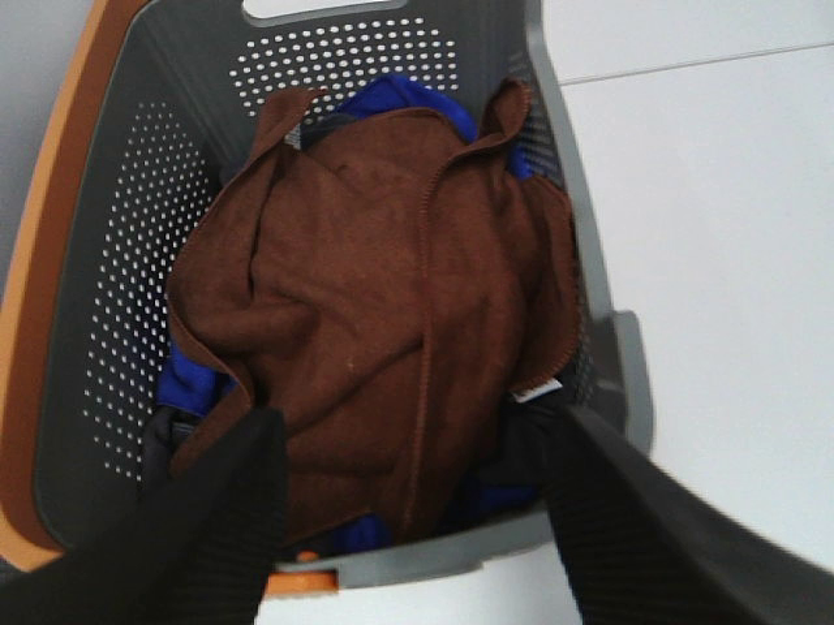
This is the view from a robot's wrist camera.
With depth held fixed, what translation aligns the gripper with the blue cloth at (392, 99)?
left 11 millimetres, up 29 millimetres
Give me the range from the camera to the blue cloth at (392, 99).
503 millimetres
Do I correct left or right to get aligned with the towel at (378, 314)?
left
